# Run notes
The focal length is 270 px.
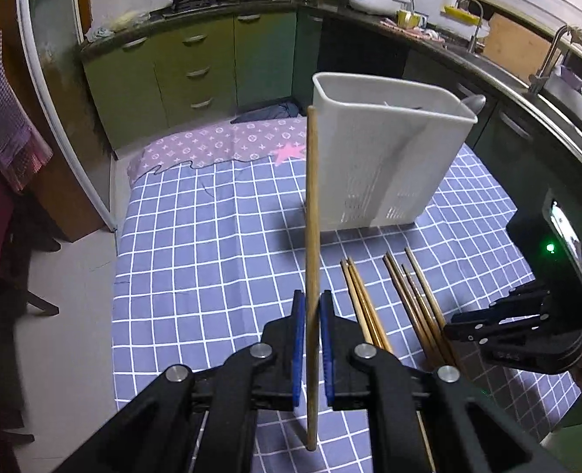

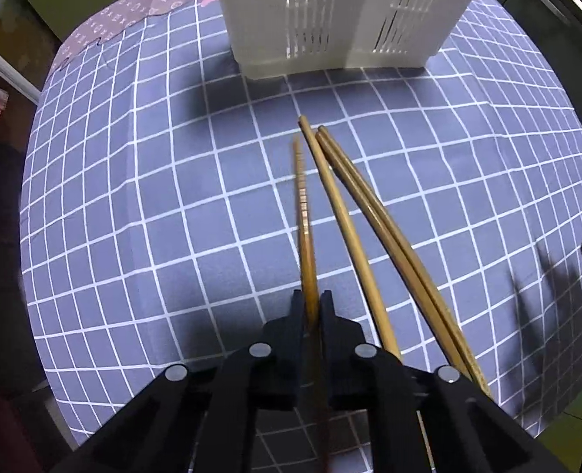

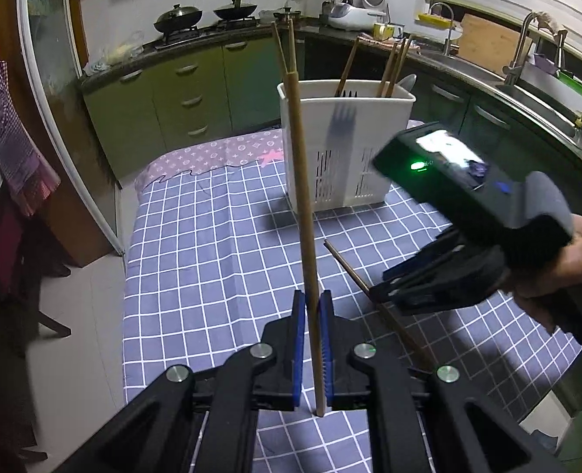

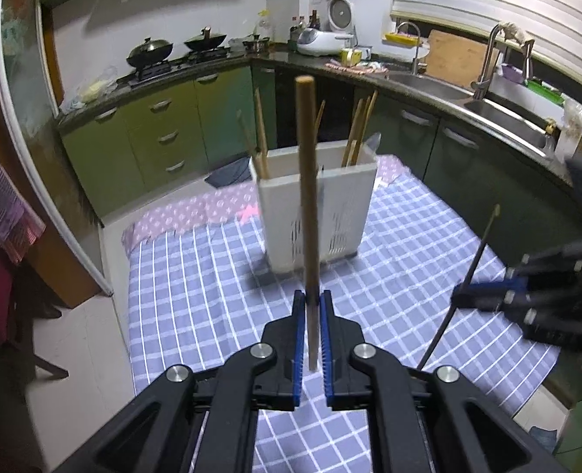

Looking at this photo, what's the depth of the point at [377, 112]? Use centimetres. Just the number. 94.6
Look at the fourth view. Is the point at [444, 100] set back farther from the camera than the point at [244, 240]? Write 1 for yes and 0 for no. 1
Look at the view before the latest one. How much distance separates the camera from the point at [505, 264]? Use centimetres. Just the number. 10.7
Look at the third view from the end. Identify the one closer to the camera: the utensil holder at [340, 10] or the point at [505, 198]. utensil holder at [340, 10]
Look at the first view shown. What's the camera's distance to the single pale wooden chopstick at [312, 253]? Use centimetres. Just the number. 12.9
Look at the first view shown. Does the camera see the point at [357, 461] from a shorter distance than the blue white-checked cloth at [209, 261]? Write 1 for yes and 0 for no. 1
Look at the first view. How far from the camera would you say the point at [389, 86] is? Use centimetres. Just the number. 20.8
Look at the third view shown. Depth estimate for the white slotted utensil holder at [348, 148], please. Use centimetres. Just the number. 27.9
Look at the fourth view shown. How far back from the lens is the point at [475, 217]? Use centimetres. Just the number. 77.7
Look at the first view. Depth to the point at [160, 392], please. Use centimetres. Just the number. 5.9
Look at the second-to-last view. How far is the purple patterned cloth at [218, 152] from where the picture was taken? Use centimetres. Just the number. 45.8
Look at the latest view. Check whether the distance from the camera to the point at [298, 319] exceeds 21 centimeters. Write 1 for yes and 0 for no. 0
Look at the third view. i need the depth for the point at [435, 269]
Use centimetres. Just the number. 15.8
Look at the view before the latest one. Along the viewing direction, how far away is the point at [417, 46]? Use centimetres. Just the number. 90.0
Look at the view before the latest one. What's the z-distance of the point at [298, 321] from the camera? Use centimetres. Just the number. 9.6
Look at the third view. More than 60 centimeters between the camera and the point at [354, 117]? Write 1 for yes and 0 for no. 0
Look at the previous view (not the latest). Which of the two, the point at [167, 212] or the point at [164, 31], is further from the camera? point at [164, 31]
